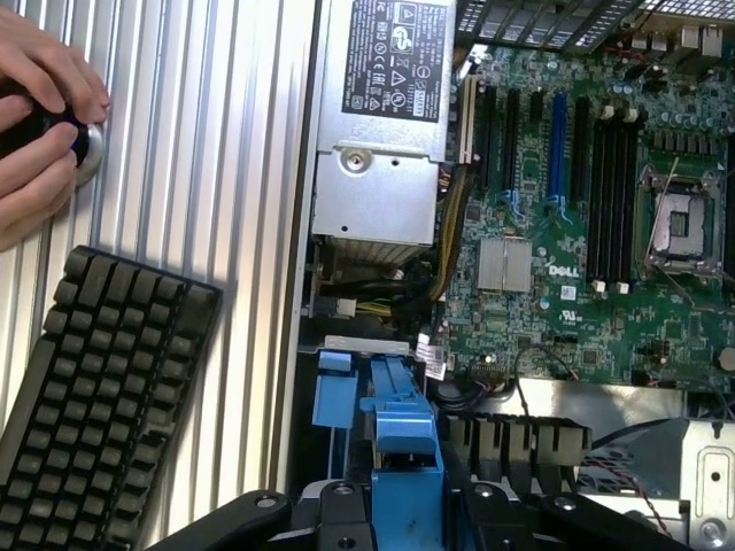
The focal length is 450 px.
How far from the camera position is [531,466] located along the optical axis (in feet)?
0.977

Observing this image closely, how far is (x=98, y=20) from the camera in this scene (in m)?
0.395

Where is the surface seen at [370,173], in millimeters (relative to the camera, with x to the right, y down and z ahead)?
(2, -54, 230)

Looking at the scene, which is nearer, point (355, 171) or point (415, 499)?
point (415, 499)

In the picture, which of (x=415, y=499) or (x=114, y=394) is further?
(x=114, y=394)

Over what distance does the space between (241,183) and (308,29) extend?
6.00 inches

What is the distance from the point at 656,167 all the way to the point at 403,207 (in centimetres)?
28.8

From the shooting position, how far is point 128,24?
0.396 metres

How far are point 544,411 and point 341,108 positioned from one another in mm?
303

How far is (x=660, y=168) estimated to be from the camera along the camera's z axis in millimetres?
388

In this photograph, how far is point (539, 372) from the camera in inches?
14.74

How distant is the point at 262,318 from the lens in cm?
39.0

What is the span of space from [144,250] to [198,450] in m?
0.177

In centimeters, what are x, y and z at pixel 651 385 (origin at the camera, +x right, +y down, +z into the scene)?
(23.9, 8.8, 37.5)

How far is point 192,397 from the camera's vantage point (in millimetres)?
380

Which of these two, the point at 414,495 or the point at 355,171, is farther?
the point at 355,171

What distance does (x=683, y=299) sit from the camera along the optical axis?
385mm

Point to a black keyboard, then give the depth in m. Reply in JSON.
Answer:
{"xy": [103, 390], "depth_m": 0.346}
